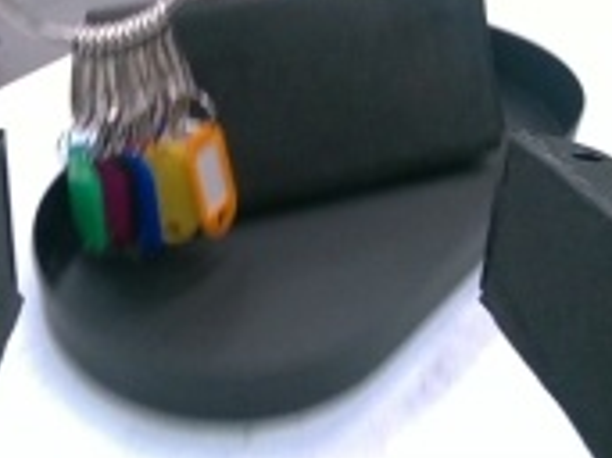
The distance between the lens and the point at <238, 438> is 26.7 cm.
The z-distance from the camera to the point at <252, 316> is 30.9 cm.
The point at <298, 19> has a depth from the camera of 34.1 cm.
